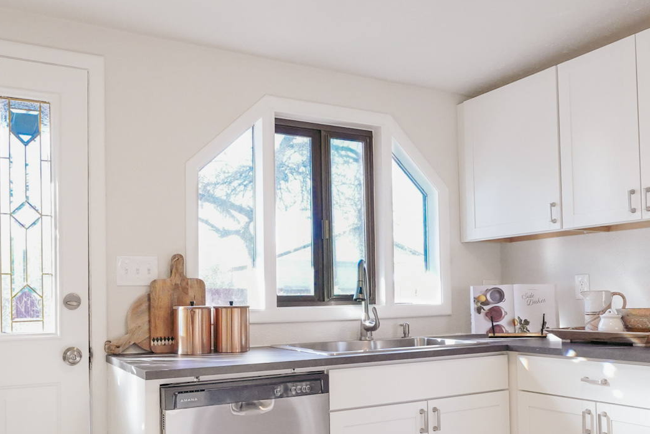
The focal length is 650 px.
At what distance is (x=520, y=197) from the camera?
322 cm

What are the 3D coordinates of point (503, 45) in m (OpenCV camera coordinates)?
(0.83, -0.78, 3.09)

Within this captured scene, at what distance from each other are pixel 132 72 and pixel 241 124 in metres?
0.52

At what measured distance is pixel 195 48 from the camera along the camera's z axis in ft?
9.74

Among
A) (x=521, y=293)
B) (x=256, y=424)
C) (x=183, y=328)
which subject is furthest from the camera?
(x=521, y=293)

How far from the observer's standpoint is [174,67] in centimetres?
291

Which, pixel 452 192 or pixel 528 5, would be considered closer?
pixel 528 5

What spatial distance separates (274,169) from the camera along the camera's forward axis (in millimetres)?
3112

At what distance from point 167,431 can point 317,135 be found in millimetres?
1820

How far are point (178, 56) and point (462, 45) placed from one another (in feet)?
4.23

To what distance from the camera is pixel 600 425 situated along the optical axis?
7.57 feet

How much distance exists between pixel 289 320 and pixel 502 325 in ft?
3.53

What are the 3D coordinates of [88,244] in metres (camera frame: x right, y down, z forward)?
(-0.96, 0.12, 2.60)

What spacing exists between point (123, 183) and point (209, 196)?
42 cm

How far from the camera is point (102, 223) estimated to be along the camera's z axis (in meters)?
2.63

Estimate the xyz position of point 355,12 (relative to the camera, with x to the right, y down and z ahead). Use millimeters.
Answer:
(123, -814, 2690)

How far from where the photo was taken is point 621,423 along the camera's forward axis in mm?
2236

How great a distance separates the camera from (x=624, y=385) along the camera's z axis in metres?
2.24

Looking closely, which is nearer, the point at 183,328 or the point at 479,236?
the point at 183,328

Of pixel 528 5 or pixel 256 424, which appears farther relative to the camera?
pixel 528 5

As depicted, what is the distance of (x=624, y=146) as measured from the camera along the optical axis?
2725 millimetres

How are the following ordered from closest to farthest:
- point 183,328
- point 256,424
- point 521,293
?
point 256,424 → point 183,328 → point 521,293

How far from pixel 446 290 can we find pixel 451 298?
0.06 metres
